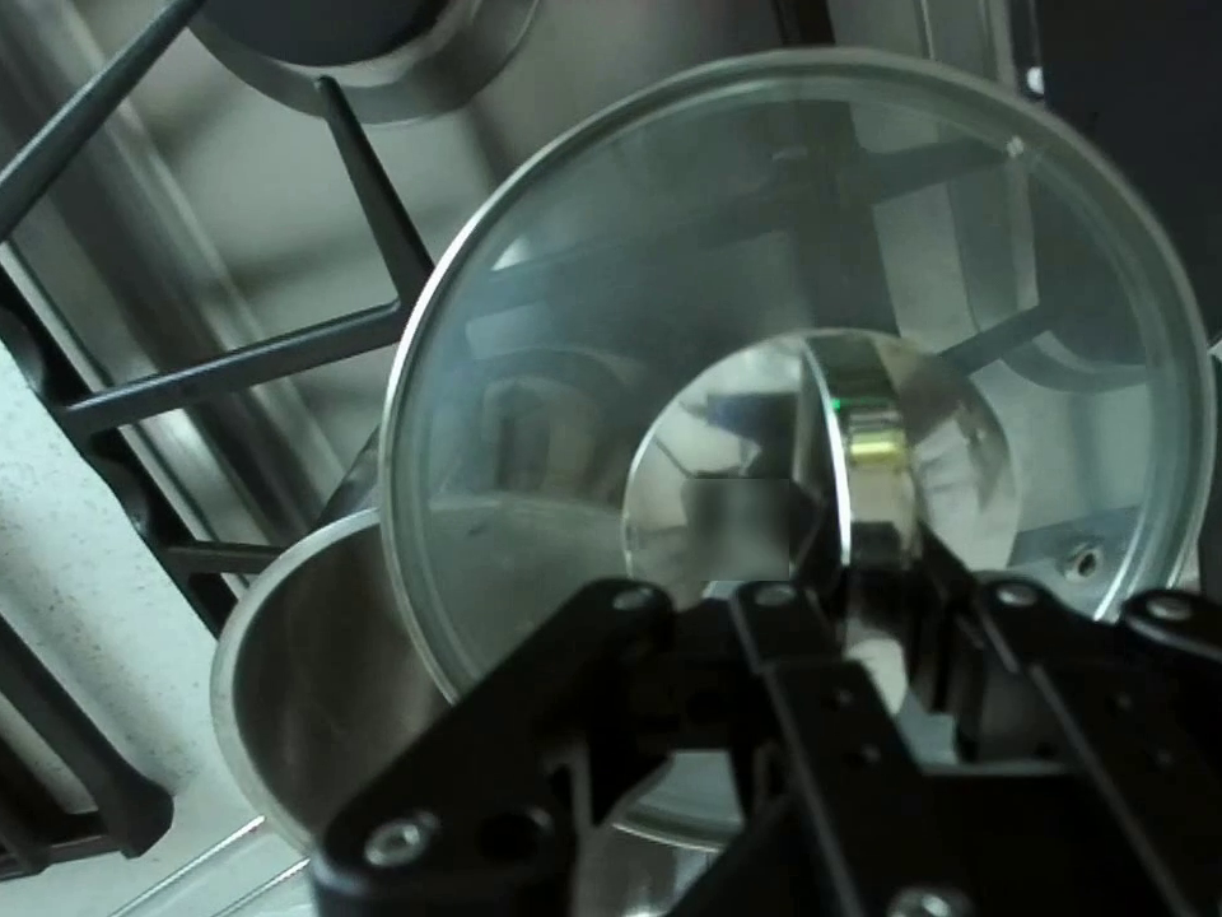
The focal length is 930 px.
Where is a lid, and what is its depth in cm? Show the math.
Pixel: (821, 189)
Edge pixels: (388, 402), (1193, 302)
Span in the image = sqrt((1193 - 388)**2 + (402 - 302)**2) = 811 px
Real span ~ 16.3 cm
Distance from the camera = focal length * real span / span in the image = 930 * 16.3 / 811 = 18.7 cm
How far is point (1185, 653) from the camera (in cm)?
11.8
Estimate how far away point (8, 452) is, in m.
0.377
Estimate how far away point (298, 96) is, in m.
0.329
